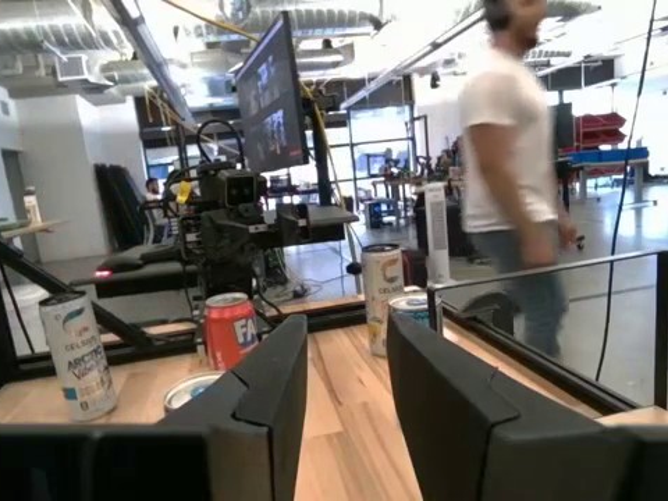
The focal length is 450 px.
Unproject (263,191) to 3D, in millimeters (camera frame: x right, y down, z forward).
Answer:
(-102, -85, 649)

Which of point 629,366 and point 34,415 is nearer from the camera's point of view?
point 34,415

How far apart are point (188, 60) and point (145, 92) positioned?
63.3cm

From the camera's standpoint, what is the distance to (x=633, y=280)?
11.793ft

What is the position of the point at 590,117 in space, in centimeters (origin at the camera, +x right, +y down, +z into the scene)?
(278.7, -144.5, 504.9)

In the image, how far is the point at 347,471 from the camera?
0.414m

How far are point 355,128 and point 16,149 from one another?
154.14 inches

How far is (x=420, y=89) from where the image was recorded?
547.3 cm

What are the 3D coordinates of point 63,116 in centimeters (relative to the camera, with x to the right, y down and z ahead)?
(-312.6, -155.1, 503.5)

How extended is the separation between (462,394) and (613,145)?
19.492 feet

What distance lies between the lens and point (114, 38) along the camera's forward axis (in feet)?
12.836

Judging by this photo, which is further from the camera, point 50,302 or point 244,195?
point 244,195

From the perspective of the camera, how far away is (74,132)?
5082mm

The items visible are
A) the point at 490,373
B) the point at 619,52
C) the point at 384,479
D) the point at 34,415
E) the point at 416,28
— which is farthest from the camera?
the point at 619,52

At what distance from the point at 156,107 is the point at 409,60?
9.739ft

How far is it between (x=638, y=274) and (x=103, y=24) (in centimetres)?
484.6

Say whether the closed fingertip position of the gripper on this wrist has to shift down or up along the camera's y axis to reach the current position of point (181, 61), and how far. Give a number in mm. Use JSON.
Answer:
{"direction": "up", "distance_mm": 2031}

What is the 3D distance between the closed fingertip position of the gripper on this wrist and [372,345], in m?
0.571

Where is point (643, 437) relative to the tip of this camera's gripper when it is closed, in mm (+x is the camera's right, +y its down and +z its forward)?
(20, -4, -72)

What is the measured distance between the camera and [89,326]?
0.532 meters

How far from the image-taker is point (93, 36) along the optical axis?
12.472 ft

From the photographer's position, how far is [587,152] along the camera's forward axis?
4.892 m

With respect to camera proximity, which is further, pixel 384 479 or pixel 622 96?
pixel 622 96

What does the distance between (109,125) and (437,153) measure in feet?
12.823

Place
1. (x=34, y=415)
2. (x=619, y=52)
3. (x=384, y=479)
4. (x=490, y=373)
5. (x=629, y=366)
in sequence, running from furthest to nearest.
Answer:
(x=619, y=52)
(x=629, y=366)
(x=34, y=415)
(x=384, y=479)
(x=490, y=373)

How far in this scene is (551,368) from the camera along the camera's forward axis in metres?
0.545

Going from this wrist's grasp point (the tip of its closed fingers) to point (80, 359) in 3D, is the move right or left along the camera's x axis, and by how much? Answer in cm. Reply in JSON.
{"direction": "left", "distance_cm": 30.8}
